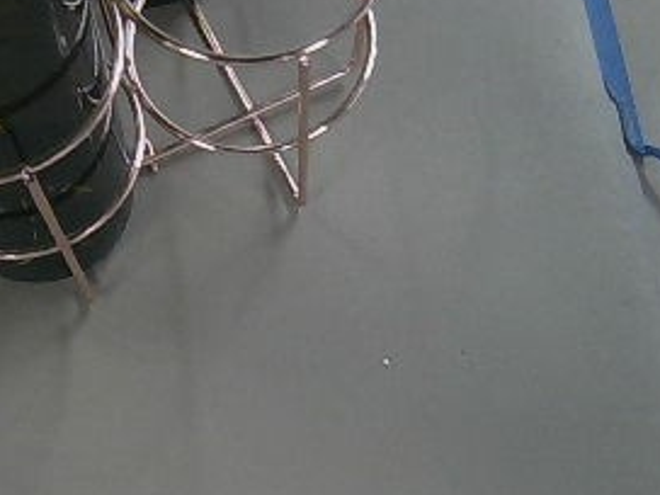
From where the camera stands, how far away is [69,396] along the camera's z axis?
0.404 metres

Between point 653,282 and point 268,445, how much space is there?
157 mm

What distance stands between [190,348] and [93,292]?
0.042 m

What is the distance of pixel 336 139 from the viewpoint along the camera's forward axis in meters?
0.449

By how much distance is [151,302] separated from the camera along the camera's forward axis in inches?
16.51

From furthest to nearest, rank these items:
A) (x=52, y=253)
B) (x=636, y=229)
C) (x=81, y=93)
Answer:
(x=636, y=229)
(x=52, y=253)
(x=81, y=93)

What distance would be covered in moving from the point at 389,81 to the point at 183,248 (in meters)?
0.107

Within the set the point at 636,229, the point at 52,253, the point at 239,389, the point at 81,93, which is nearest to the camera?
the point at 81,93

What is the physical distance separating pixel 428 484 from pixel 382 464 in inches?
0.69

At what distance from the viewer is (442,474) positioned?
0.403m

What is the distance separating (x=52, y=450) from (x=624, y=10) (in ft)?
0.939

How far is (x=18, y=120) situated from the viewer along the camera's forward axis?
31.8cm

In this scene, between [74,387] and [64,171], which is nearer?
[64,171]

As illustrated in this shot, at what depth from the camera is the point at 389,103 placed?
1.497 ft

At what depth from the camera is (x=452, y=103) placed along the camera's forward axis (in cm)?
45.8

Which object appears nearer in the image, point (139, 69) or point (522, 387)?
point (522, 387)

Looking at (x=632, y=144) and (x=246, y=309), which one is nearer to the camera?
(x=246, y=309)

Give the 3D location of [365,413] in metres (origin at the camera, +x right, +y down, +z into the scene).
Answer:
(0.013, 0.060, 0.409)

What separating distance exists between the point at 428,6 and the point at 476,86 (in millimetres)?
40

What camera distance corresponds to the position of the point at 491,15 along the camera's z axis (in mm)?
474

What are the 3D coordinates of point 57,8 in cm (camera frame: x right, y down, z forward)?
(-7.2, -6.3, 30.1)

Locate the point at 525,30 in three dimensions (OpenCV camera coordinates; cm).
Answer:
(7.7, -8.6, 47.2)

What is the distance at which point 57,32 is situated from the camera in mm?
306
